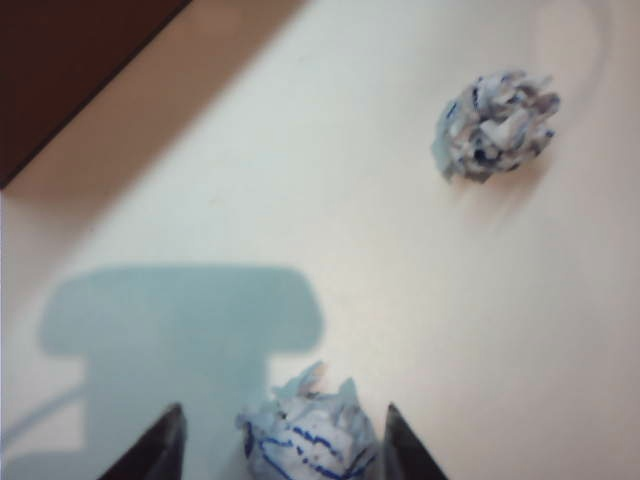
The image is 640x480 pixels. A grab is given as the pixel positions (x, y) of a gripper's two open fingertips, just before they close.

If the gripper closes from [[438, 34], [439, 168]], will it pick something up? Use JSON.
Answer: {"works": false, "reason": "slips"}

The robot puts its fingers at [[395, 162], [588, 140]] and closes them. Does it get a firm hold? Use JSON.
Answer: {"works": true}

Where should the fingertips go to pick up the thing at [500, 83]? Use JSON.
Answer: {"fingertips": [[428, 80], [549, 186]]}

